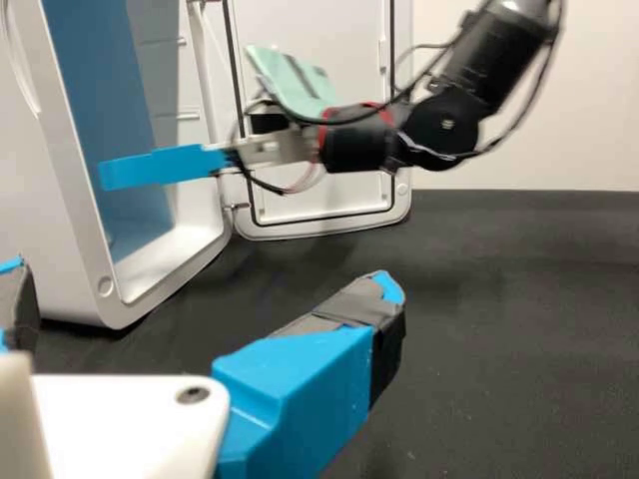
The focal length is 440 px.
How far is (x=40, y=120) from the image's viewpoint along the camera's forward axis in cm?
35.1

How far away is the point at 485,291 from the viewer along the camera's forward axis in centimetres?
47.1

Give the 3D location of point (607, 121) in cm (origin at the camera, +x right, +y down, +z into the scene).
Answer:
(44.4, -18.4, 69.4)

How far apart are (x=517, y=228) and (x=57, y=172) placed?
553mm

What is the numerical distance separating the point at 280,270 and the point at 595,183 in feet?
1.78

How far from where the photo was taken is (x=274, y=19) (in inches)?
22.02

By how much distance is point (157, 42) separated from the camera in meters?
0.55

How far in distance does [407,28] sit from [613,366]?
0.45 m

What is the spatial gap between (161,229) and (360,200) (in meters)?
0.29

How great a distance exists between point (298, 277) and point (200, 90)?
0.27 m

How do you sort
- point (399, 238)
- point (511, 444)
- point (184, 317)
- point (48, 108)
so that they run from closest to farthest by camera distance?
point (511, 444), point (48, 108), point (184, 317), point (399, 238)

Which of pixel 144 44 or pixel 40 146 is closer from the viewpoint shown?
pixel 40 146

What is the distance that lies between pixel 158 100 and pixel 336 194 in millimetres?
270

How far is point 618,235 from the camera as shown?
1.892 ft

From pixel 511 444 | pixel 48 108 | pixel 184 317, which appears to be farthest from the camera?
pixel 184 317

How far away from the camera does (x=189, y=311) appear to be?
48.1 cm

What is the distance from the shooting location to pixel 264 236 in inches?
25.61

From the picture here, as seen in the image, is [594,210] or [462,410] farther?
[594,210]

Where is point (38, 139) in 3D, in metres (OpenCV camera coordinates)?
(-0.221, -0.081, 0.359)

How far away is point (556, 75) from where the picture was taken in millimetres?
691

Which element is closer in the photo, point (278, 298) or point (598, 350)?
point (598, 350)

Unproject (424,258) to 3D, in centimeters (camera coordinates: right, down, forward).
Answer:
(13.4, 2.2, 55.6)

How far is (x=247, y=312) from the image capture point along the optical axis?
46.9 cm
